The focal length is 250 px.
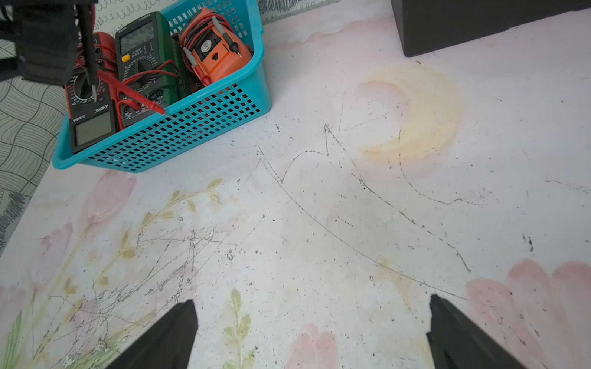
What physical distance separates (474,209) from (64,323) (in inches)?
22.28

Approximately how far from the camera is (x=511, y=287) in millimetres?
215

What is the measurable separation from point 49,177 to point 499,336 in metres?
0.816

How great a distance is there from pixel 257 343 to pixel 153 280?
0.181m

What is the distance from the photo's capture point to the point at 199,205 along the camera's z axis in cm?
38.7

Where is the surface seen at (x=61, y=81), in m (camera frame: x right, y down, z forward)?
(-0.174, -0.072, 0.191)

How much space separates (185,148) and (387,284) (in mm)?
364

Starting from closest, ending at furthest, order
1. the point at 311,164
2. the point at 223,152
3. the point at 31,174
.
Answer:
1. the point at 311,164
2. the point at 223,152
3. the point at 31,174

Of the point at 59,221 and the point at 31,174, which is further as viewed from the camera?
the point at 31,174

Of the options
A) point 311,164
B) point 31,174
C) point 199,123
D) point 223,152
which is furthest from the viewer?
point 31,174

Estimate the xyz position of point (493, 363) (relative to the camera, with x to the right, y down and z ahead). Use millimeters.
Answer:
(51, 43, 64)

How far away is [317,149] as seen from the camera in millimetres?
346

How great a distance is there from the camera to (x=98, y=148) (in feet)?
1.153

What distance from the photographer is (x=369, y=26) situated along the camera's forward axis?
40.0 cm

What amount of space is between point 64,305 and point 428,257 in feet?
1.715

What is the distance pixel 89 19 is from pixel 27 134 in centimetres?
63.3

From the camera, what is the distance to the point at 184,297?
13.20 inches

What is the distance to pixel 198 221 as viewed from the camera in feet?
1.234

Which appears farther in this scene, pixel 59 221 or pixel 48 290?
pixel 59 221

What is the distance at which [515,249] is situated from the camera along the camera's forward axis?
0.224m

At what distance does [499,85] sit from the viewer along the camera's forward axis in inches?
11.15

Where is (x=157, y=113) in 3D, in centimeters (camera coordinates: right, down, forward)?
(-17.9, -8.7, 33.0)

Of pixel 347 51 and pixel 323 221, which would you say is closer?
pixel 323 221
